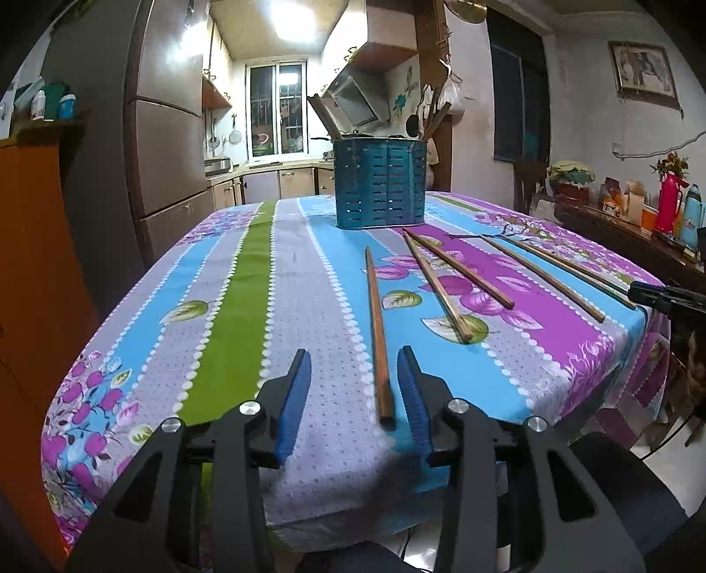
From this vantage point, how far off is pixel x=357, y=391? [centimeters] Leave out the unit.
13.2

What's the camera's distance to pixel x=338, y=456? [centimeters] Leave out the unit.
9.9

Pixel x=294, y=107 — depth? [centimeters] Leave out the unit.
283.4

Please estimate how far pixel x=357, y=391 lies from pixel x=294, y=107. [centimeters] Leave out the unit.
370.7

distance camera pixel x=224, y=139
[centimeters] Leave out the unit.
264.0

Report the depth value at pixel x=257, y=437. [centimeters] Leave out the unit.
6.6

